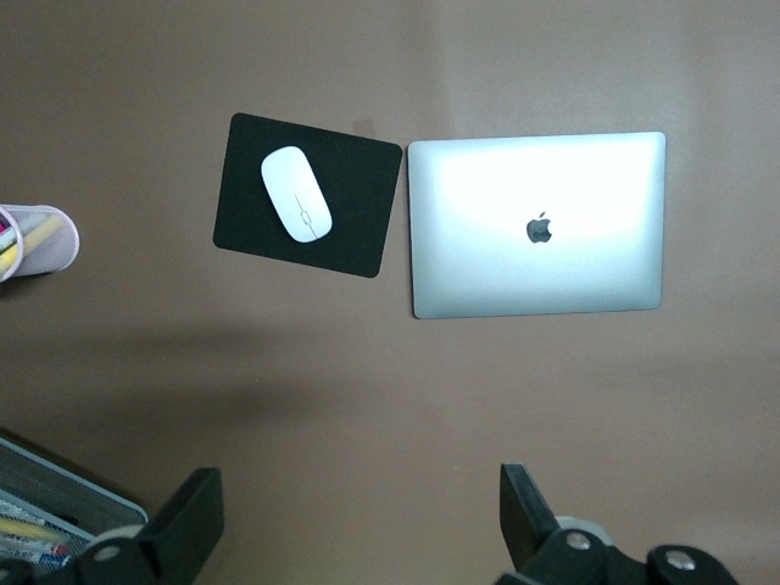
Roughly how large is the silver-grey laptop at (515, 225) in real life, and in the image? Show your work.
Physical size ≈ 30.2 cm
Endpoints: (410, 230), (662, 220)
Size in the image = √((662 − 410)² + (230 − 220)²) = 252 px
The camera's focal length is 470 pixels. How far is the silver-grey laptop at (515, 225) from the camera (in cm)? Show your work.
Distance from the camera = focal length × physical size / size in the image = 470 × 30.2 / 252 = 56.3 cm
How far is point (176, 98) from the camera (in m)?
0.552
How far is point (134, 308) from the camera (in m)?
0.586
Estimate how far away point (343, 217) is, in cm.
56.9
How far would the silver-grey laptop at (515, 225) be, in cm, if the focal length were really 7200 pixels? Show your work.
Distance from the camera = focal length × physical size / size in the image = 7200 × 30.2 / 252 = 862.9 cm
